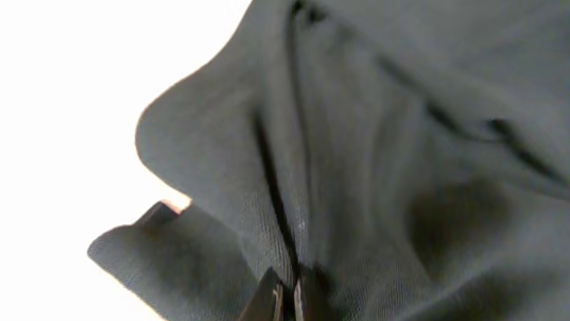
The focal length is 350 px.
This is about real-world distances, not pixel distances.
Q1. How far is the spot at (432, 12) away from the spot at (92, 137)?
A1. 6.9 inches

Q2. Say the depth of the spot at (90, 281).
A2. 7.4 inches

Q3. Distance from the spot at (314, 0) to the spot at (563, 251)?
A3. 7.0 inches

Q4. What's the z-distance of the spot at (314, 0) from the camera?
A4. 6.2 inches

